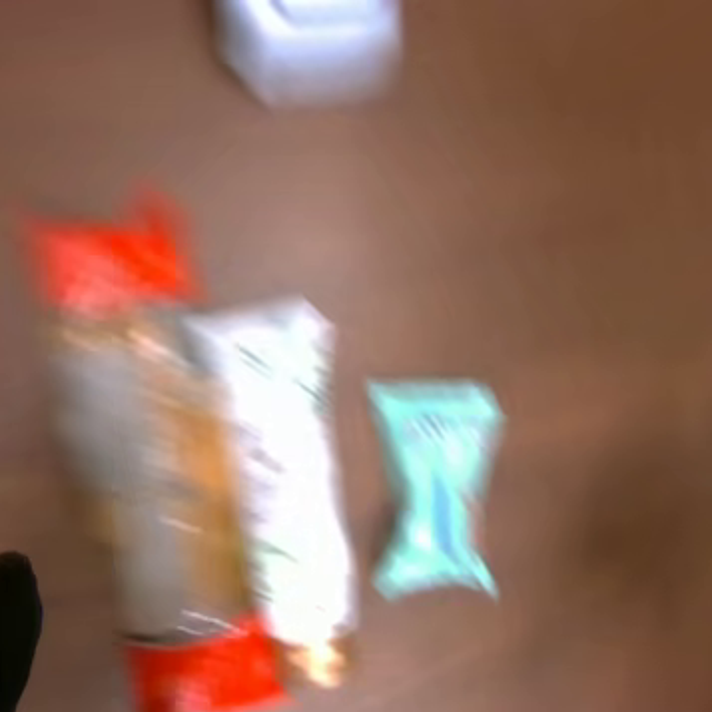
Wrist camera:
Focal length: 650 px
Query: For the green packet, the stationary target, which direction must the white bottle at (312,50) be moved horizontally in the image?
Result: right
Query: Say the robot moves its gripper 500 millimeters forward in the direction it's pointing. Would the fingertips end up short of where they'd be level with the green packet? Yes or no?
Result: No
